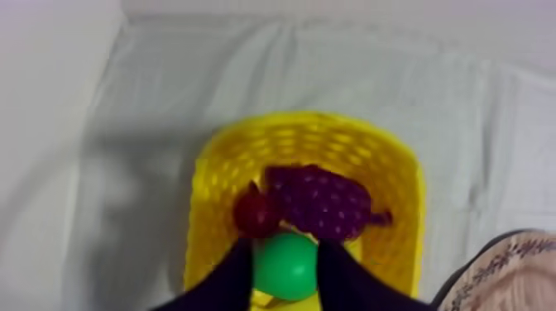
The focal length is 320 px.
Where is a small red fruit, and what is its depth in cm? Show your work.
Pixel: (255, 214)
Edge pixels: (238, 228), (269, 202)
Apparent span = √((269 - 238)² + (228 - 202)²) = 40 px
True span ≈ 4.4 cm
Depth = focal length × true span / apparent span = 320 × 4.4 / 40 = 35.2 cm
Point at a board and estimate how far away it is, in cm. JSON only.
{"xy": [509, 264], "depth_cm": 34.5}
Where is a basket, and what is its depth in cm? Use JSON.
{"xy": [390, 178], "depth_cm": 30.1}
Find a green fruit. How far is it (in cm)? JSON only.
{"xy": [285, 267], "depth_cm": 27.9}
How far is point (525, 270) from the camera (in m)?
0.34
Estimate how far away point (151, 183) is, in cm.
38.4
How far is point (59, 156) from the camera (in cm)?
35.7
